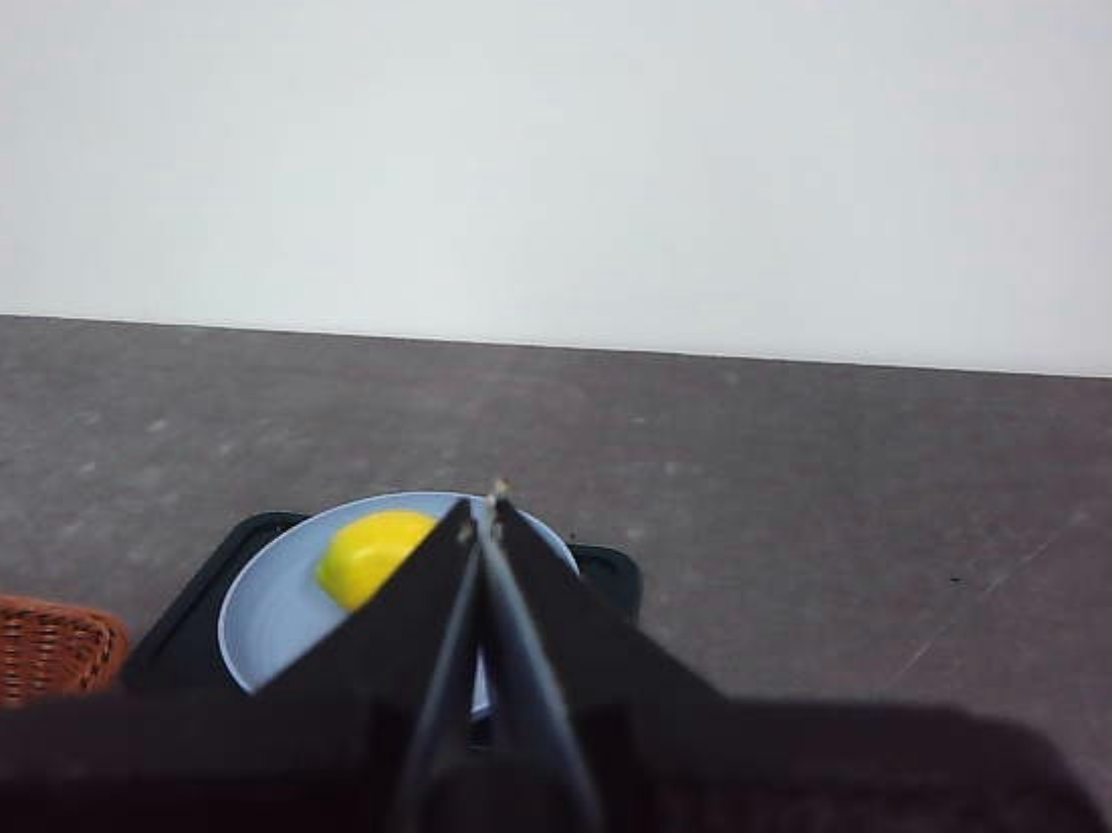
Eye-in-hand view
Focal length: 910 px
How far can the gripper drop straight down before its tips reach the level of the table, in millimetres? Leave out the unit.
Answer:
287
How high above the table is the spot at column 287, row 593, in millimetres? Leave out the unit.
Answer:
18
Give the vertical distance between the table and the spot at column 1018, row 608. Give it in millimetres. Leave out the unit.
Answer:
0
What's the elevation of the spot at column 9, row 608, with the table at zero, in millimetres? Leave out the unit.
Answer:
63
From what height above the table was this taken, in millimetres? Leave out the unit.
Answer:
367
